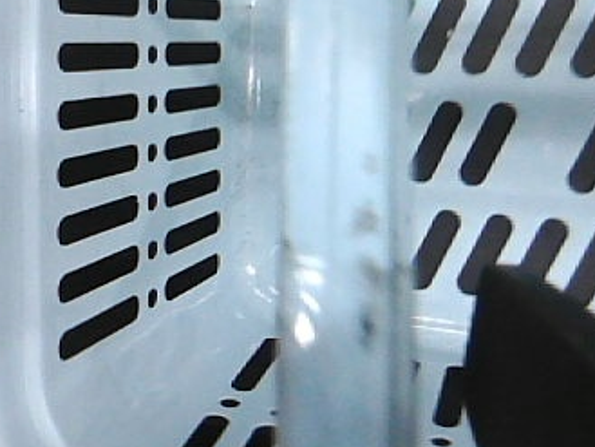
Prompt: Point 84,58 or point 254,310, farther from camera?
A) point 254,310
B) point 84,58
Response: A

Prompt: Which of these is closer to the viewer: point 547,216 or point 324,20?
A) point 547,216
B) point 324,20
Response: B

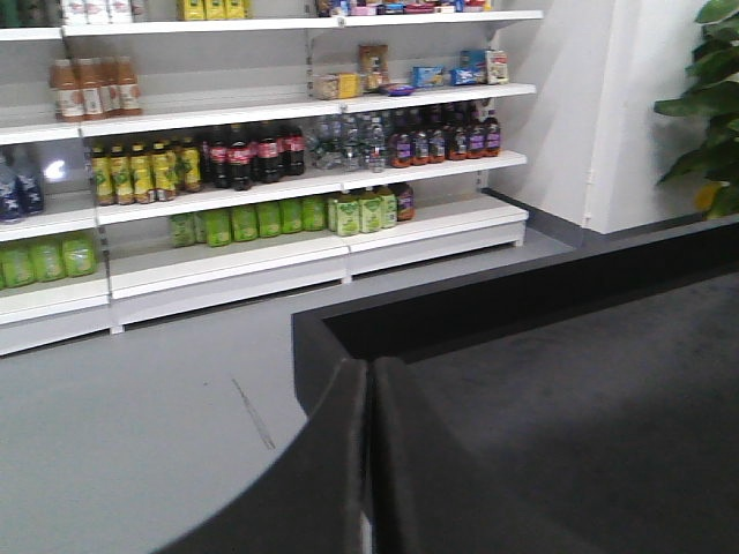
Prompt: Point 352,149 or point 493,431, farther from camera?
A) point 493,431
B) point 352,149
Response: B

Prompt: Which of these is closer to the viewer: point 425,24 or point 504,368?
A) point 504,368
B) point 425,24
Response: A

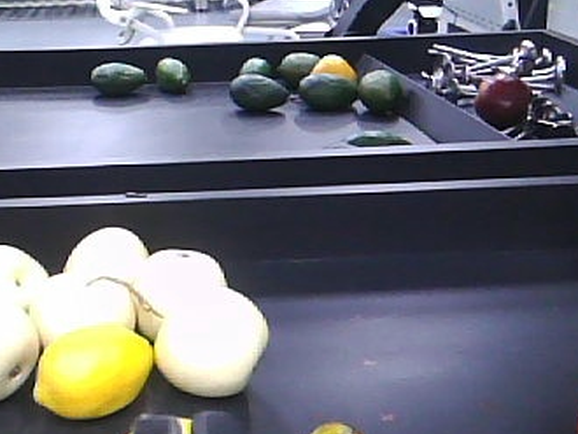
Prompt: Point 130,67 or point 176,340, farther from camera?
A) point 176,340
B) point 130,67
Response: B

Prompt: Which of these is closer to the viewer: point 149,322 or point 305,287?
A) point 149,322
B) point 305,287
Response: A

